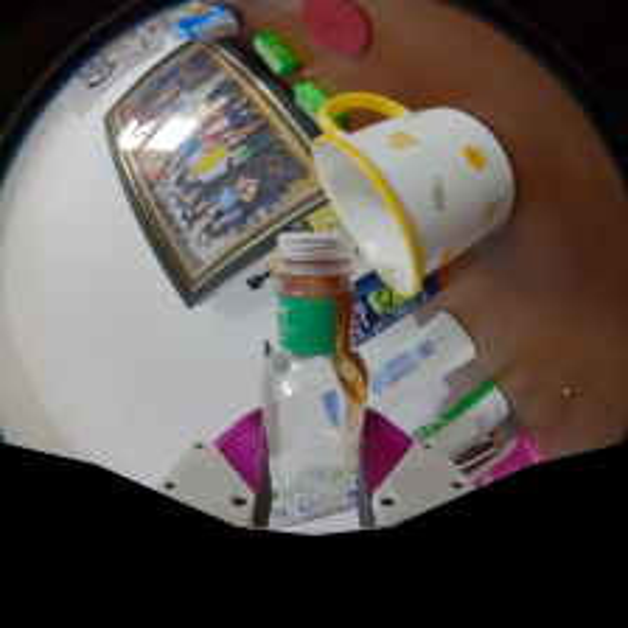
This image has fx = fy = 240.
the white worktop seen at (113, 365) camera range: 474 mm
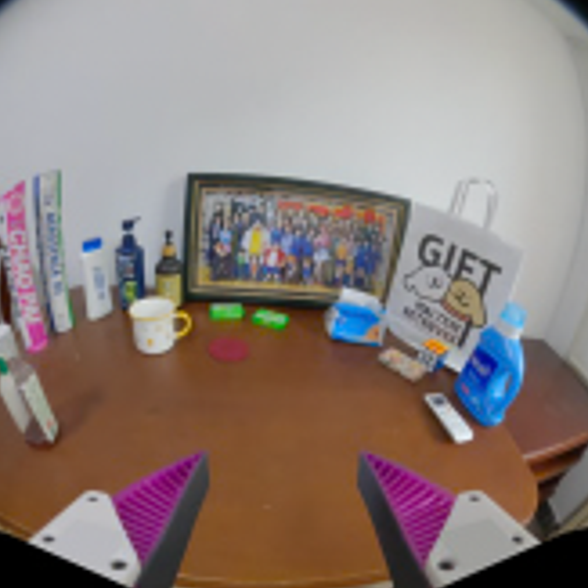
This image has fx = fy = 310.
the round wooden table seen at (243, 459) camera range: 403 mm
